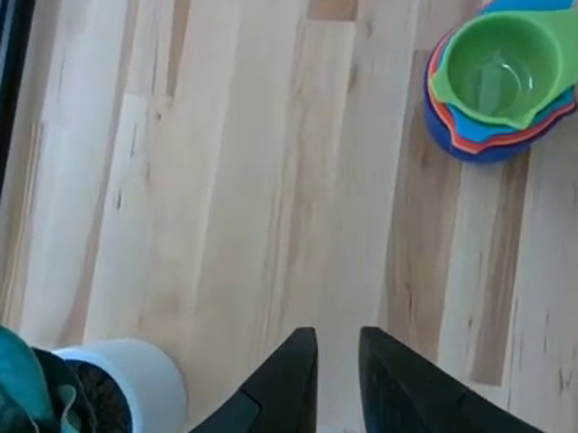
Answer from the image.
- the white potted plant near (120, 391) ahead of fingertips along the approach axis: 16.5 centimeters
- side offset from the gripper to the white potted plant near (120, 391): 12.2 centimeters left
